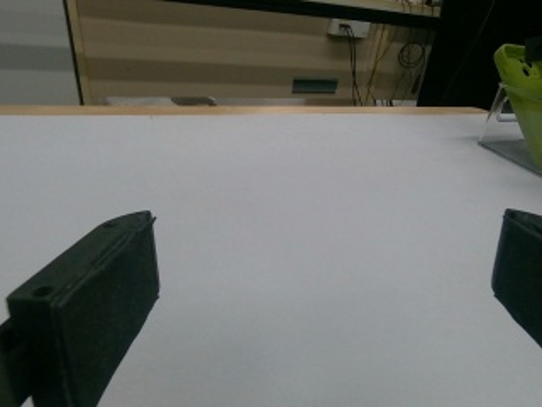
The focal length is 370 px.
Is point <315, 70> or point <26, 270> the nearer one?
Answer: point <26, 270>
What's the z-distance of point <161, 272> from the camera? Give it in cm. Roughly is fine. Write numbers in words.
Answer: twenty centimetres
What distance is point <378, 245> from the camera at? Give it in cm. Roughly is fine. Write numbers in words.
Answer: twenty-four centimetres
